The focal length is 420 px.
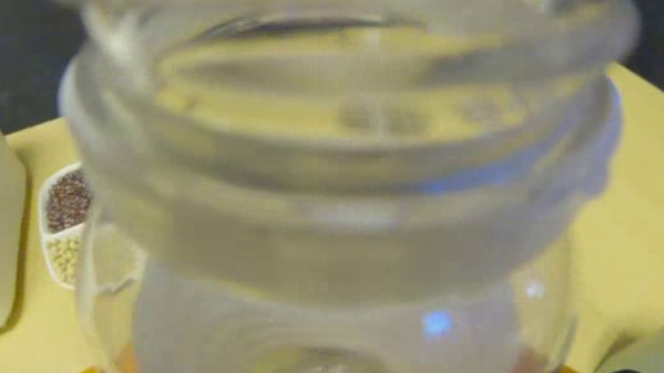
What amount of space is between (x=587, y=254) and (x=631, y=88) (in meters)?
0.356

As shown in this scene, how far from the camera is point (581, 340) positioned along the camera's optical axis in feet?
0.759

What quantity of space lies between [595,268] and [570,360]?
9.2 cm

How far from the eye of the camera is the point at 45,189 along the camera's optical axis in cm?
30.1

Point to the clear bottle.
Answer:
(337, 179)

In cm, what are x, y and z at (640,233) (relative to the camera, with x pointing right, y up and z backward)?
(26.7, -5.5, -29.5)

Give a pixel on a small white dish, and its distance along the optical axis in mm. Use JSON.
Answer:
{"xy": [64, 221], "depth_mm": 277}

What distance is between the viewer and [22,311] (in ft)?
0.779

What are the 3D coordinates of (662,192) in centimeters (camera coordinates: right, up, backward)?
(32.9, -1.8, -32.7)

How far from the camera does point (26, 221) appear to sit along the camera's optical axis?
292 mm

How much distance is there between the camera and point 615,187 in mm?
336

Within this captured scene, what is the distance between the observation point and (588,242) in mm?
293

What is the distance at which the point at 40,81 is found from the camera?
48.1cm

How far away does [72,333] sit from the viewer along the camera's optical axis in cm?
23.2

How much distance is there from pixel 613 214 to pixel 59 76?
0.697m

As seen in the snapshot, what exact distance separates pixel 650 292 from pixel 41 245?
47.8 cm
